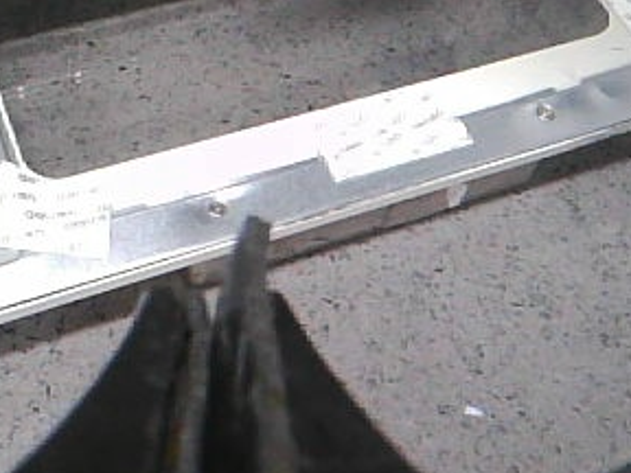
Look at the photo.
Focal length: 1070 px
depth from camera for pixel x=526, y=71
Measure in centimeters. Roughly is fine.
38 centimeters

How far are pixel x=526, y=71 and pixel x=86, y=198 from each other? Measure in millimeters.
161 millimeters

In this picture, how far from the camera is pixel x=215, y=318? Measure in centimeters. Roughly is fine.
13 centimeters

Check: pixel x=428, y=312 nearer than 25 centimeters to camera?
no

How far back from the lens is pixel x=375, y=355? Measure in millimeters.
346 millimeters

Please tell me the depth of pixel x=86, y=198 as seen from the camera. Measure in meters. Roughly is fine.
0.32 meters

